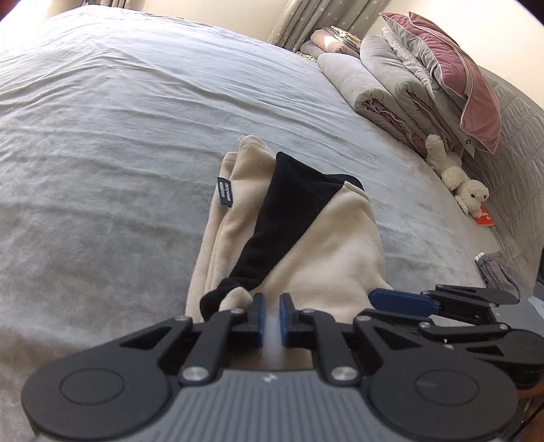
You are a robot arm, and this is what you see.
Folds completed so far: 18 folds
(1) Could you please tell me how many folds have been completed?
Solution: 18 folds.
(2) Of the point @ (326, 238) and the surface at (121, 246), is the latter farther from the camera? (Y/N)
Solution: N
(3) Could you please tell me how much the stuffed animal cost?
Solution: Sorry, the photo can't show that.
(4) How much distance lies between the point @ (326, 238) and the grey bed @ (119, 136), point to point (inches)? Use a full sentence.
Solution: Going straight from the point @ (326, 238) to the grey bed @ (119, 136) covers 9.4in.
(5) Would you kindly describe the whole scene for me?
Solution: A black gripper reaches in over a bed covered with a grey sheet, where a folded cream garment with black sections lies near its fingers. Further back, there are folded bedding, a dark red pillow or cushion and a pale plush toy near the edge of the bed.
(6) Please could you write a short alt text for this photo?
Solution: A black robotic gripper beside a folded cream and black garment on a grey-sheeted bed.
